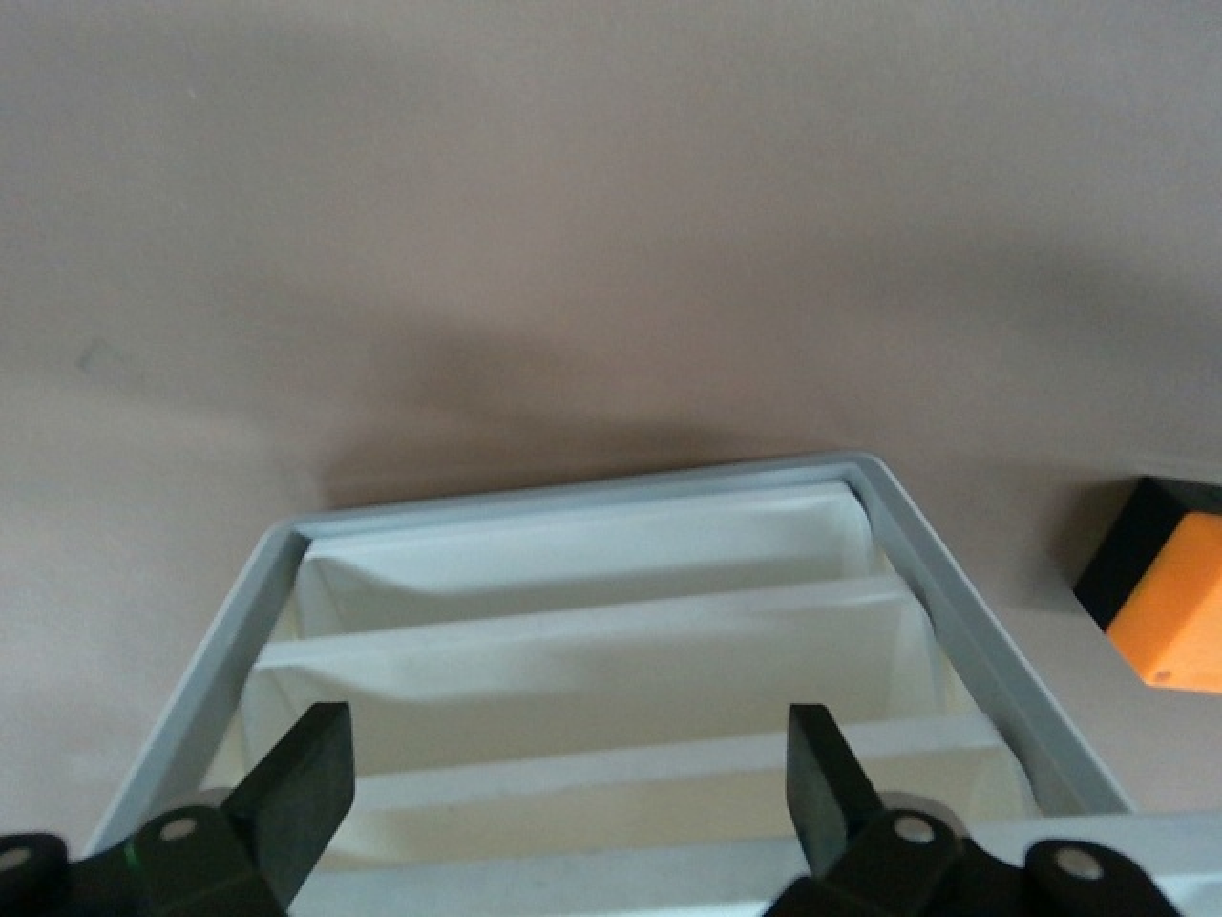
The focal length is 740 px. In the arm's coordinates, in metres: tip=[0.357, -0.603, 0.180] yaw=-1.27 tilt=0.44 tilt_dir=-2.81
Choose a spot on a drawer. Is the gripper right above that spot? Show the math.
Drawer: pixel (571, 640)
Where the gripper would land: (584, 393)
Offset right in the image ≈ -0.006 m
Offset up in the image ≈ -0.059 m
Image right, in the arm's axes = (cos(yaw), sin(yaw)) = (cos(-1.27), sin(-1.27)) = (0.296, -0.955)
Image up, in the arm's axes = (-sin(yaw), cos(yaw)) = (0.955, 0.296)
Move = offset right × image right + offset up × image up = -0.006 × (0.296, -0.955) + (-0.059) × (0.955, 0.296) = (-0.058, -0.012) m
Target = tip + move = (0.357, -0.603) + (-0.058, -0.012) = (0.299, -0.615) m
Distance to move = √((-0.058)² + (-0.012)²) = 0.059 m
Lined up (within 0.02 m)? 0.059 ≥ 0.02, so no
